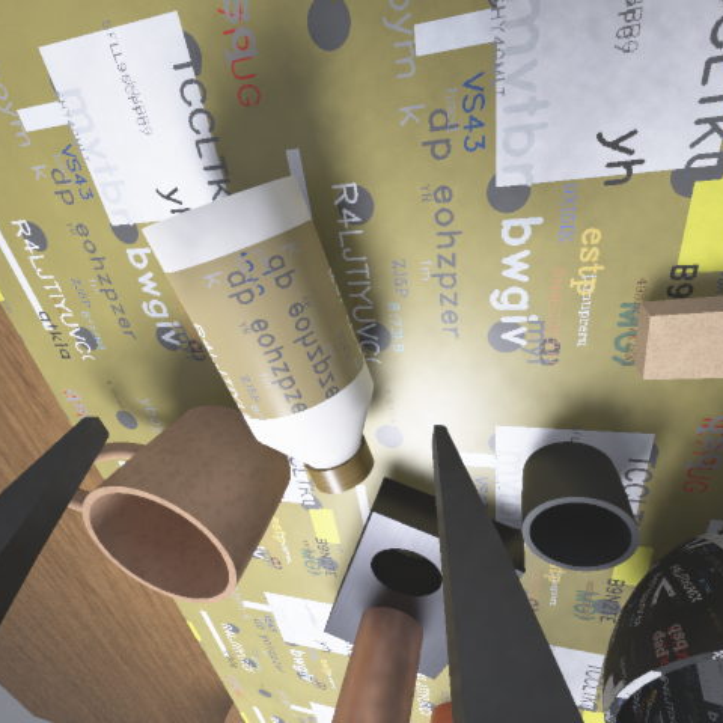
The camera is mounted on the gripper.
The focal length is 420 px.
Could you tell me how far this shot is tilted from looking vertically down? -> 34 deg
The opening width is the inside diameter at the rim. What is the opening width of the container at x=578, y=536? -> 0.04 m
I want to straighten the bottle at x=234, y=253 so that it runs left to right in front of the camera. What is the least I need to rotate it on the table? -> 70 deg
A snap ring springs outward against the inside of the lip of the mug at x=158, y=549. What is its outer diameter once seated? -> 0.07 m
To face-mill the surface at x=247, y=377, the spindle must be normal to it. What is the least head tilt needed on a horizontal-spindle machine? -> 86 deg
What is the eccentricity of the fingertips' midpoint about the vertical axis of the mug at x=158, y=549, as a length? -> 0.13 m
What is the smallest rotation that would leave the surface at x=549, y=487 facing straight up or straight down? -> 89 deg
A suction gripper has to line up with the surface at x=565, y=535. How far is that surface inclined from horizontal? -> 88 deg
